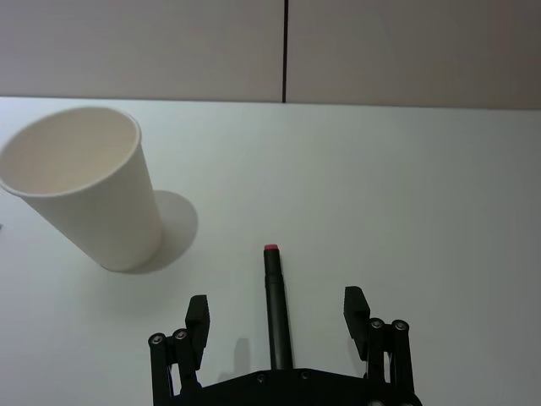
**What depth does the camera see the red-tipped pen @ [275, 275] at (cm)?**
28.1 centimeters.

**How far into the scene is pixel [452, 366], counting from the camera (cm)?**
25.4 centimeters.

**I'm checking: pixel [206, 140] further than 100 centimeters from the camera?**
No.

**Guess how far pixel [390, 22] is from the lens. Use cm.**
35.1 centimeters.

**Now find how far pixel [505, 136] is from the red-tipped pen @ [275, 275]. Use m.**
0.335 meters.

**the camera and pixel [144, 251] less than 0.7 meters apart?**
Yes.

